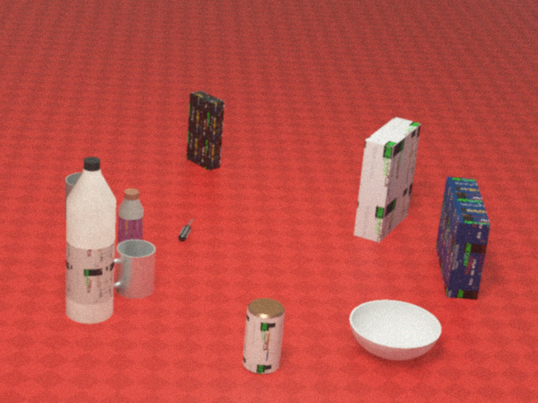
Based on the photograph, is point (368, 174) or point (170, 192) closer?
point (368, 174)

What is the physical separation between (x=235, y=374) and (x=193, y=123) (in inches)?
36.82

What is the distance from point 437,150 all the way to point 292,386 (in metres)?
1.211

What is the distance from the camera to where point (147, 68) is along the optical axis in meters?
3.502

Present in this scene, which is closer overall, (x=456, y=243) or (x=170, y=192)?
(x=456, y=243)

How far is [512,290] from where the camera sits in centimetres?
243.0

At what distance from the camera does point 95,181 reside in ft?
6.846

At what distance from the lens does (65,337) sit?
2.130 m

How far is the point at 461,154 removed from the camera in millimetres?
3086

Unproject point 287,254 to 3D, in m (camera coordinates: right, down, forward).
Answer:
(0.040, 0.113, 2.493)

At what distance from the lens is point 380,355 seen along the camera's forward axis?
6.952 feet

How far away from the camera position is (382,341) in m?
2.199

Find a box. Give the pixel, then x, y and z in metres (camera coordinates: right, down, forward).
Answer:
(205,130), at (-0.152, -0.170, 2.828)

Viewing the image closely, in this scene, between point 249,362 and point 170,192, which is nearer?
point 249,362

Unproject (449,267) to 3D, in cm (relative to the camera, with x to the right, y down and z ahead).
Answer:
(36.3, 13.3, 237.3)

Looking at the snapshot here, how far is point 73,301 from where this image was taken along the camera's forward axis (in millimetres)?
2170

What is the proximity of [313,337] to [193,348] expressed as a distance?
23.0 cm

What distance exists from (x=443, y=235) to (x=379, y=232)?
0.153 metres
